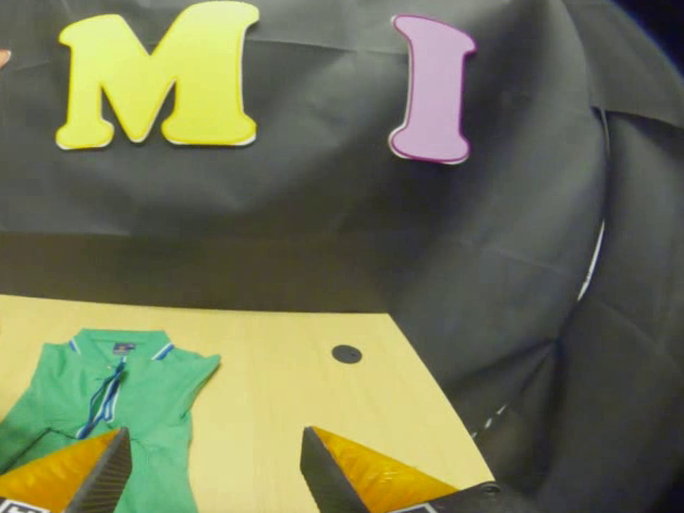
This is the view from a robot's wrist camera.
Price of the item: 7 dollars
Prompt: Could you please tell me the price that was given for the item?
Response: 7 dollars

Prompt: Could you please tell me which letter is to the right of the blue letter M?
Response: The letter M is actually yellow, and the letter to its right is an I.

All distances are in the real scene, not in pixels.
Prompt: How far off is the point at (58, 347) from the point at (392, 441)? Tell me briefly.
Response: They're about 21.1 inches apart.

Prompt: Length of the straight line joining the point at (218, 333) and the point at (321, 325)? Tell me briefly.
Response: That's roughly 8.0 inches.

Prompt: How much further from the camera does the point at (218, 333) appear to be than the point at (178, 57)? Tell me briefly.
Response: by 5.4 inches

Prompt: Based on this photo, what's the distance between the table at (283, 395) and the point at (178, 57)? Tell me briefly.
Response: Roughly 24.2 inches.

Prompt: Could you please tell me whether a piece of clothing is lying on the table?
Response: Yes, a piece of clothing is lying on the table.

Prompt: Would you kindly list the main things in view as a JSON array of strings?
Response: ["letter M", "letter I", "dark backdrop", "table", "green shirt", "black disc", "gripper fingers"]

